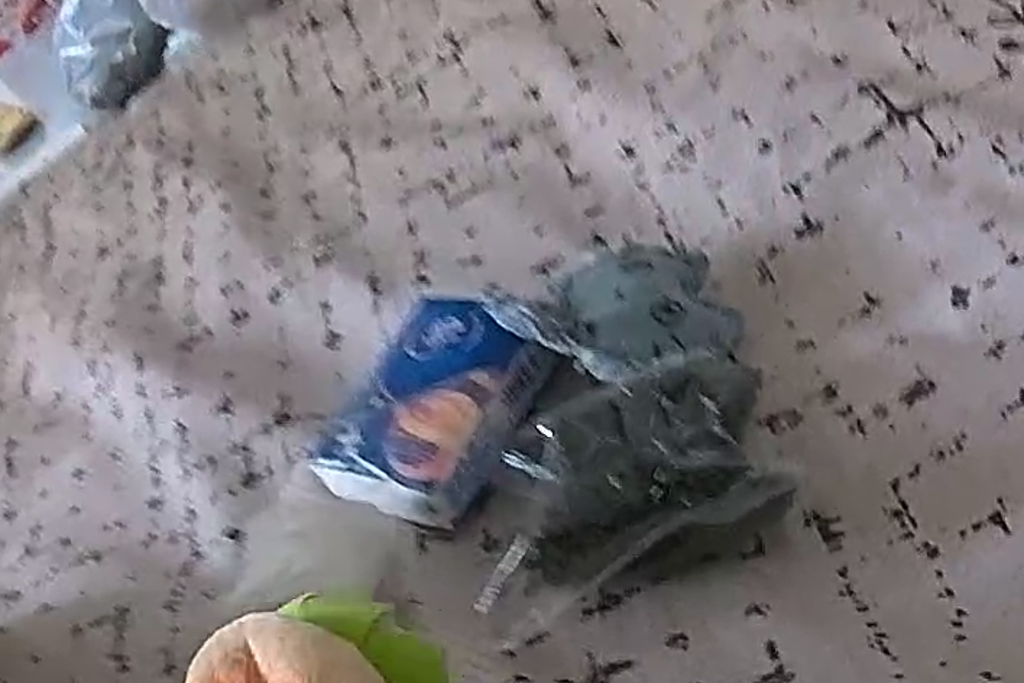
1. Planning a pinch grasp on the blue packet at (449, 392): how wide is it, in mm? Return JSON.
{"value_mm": 66}
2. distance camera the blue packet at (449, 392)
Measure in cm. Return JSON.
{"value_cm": 31.5}
